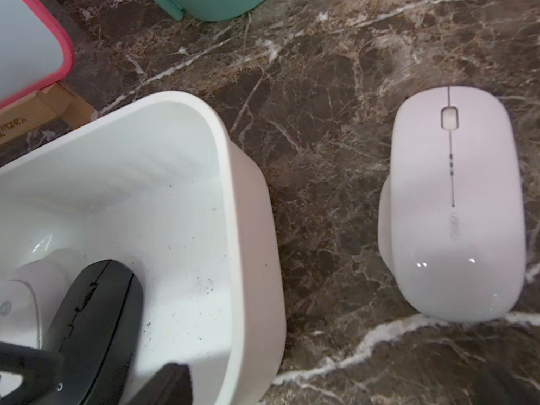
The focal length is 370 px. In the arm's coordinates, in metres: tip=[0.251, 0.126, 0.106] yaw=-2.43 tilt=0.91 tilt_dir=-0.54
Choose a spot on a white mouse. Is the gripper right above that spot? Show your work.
White mouse: pixel (450, 239)
Going straight down, the gripper lands at: (401, 361)
Offset right in the image ≈ 0.031 m
Offset up in the image ≈ 0.047 m
Image right, in the arm's axes = (cos(yaw), sin(yaw)) = (cos(-2.43), sin(-2.43)) = (-0.757, -0.653)
Image up, in the arm's axes = (-sin(yaw), cos(yaw)) = (0.653, -0.757)
Move = offset right · image right + offset up · image up = 0.031 · (-0.757, -0.653) + 0.047 · (0.653, -0.757) = (0.007, -0.056) m
Target = tip + move = (0.251, 0.126) + (0.007, -0.056) = (0.258, 0.070) m
Distance to move = √(0.007² + (-0.056)²) = 0.056 m
Lined up (within 0.02 m)? 0.056 ≥ 0.02, so no
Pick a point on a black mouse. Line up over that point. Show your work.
Black mouse: pixel (96, 326)
Going straight down, the gripper lands at: (401, 361)
Offset right in the image ≈ -0.172 m
Offset up in the image ≈ 0.015 m
Image right, in the arm's axes = (cos(yaw), sin(yaw)) = (cos(-2.43), sin(-2.43)) = (-0.757, -0.653)
Image up, in the arm's axes = (-sin(yaw), cos(yaw)) = (0.653, -0.757)
Move = offset right · image right + offset up · image up = -0.172 · (-0.757, -0.653) + 0.015 · (0.653, -0.757) = (0.140, 0.101) m
Target = tip + move = (0.251, 0.126) + (0.140, 0.101) = (0.391, 0.227) m
Distance to move = √(0.140² + 0.101²) = 0.173 m
Lined up before the move (within 0.02 m)? 0.173 ≥ 0.02, so no
